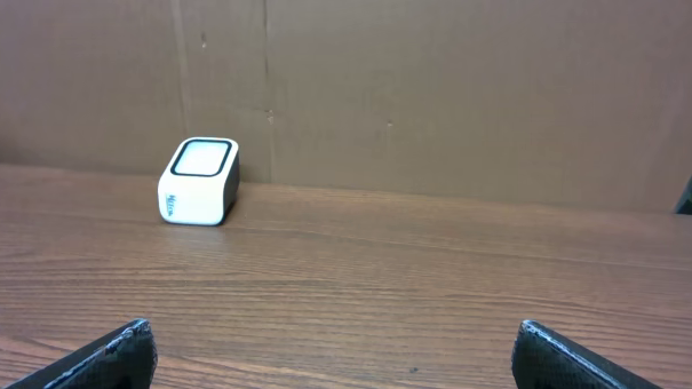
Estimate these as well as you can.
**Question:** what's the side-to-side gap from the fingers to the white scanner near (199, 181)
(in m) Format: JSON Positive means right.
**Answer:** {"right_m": -0.178}

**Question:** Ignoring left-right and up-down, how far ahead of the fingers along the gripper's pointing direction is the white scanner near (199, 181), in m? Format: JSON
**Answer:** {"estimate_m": 0.386}

